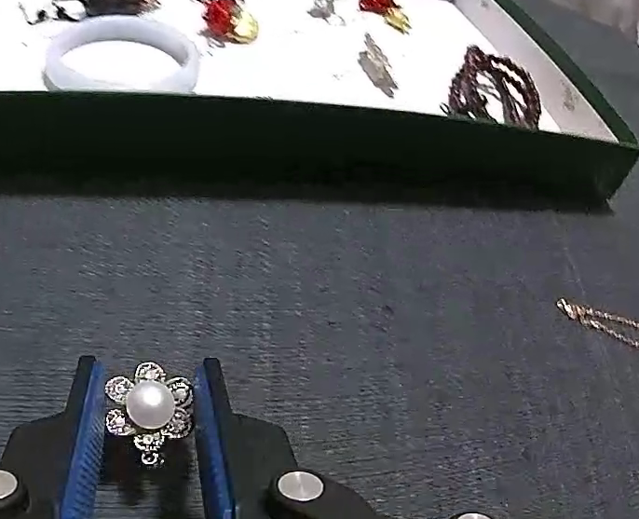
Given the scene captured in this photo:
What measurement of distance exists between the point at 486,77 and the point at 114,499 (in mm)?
293

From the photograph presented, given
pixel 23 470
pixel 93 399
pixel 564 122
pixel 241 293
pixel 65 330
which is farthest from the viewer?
pixel 564 122

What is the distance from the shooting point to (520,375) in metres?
0.183

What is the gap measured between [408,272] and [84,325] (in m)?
0.109

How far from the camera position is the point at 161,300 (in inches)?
6.36

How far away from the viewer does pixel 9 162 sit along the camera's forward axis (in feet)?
0.561

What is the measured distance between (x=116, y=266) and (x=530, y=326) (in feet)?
0.473

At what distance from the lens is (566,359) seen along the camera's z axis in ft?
0.637

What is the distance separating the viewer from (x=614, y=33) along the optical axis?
0.564 meters

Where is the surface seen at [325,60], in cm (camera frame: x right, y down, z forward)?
(0.6, -9.9, 27.8)

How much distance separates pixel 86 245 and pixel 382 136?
10.8 cm

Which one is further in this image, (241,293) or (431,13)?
(431,13)

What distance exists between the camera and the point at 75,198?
0.177 m

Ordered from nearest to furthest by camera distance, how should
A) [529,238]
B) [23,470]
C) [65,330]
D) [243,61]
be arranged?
[23,470]
[65,330]
[529,238]
[243,61]

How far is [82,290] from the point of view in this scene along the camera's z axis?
0.510ft

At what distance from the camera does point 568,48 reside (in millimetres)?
429

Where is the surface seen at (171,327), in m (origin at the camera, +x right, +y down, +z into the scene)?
(-0.041, 0.019, 0.157)

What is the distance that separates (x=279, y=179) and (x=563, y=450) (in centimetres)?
13.7

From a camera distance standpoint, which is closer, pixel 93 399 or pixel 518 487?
pixel 93 399

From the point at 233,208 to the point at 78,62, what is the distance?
10.7 cm

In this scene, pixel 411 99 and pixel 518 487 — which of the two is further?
pixel 411 99

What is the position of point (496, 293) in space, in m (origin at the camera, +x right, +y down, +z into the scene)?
(0.066, 0.012, 0.205)

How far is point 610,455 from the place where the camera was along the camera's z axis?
17.3cm
